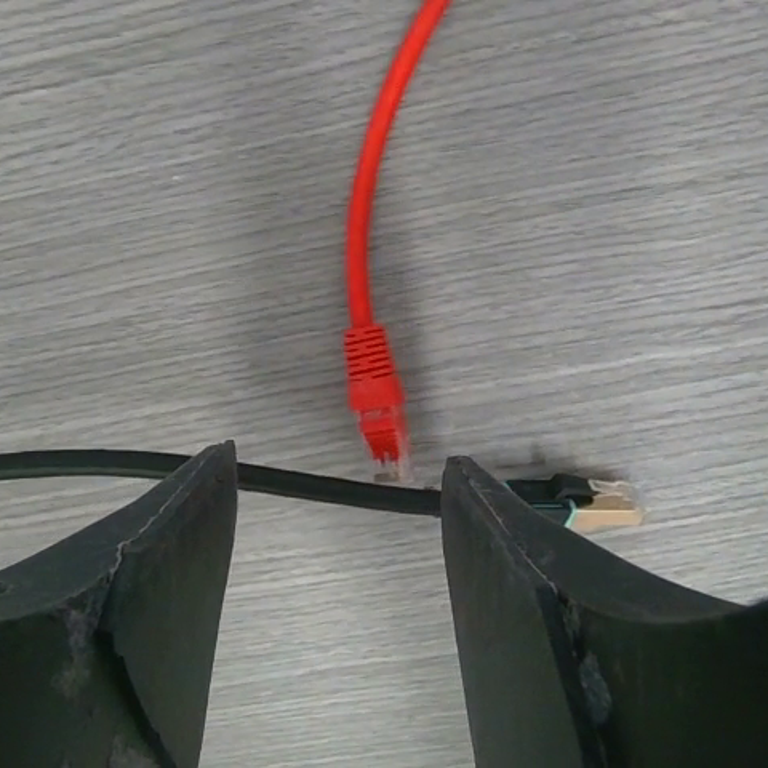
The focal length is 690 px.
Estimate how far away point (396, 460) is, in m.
0.193
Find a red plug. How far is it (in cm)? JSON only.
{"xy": [376, 388], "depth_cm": 18.7}
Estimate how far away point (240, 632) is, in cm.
21.4
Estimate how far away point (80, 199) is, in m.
0.193
